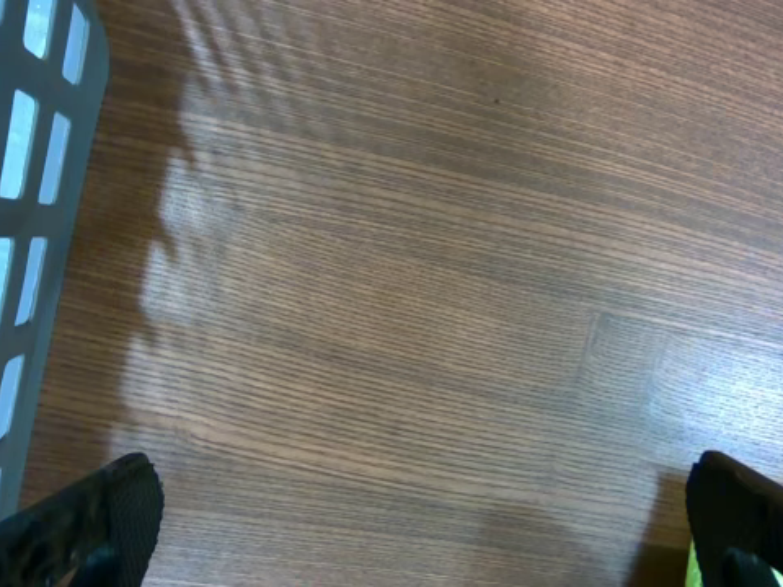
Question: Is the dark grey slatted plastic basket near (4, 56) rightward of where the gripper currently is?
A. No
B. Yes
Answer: A

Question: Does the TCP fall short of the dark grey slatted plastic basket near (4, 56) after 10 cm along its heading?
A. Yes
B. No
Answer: B

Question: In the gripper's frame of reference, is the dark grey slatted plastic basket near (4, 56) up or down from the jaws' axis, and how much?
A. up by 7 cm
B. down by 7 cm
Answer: A

